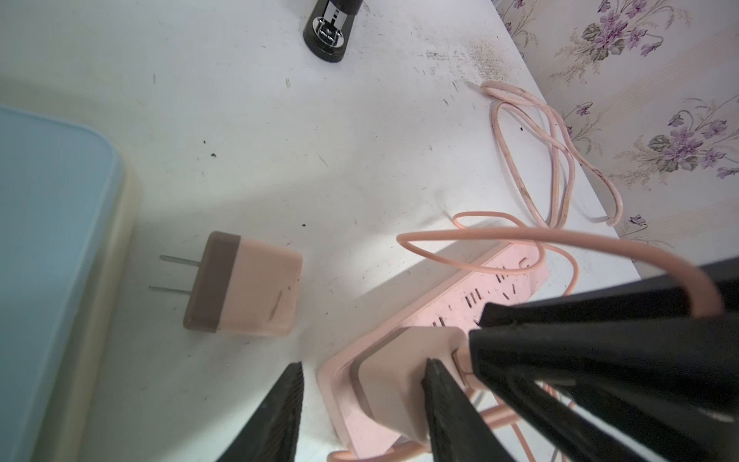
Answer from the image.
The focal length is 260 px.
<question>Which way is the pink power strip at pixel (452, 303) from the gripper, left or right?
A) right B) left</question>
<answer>A</answer>
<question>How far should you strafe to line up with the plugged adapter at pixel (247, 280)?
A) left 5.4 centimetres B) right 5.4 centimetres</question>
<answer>A</answer>
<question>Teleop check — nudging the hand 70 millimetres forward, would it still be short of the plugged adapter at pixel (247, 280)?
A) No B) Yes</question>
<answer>A</answer>
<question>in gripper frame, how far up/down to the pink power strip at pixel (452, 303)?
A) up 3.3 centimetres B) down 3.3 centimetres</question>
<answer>B</answer>
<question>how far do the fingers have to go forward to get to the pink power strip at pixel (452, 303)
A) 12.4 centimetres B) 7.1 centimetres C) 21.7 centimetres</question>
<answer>B</answer>
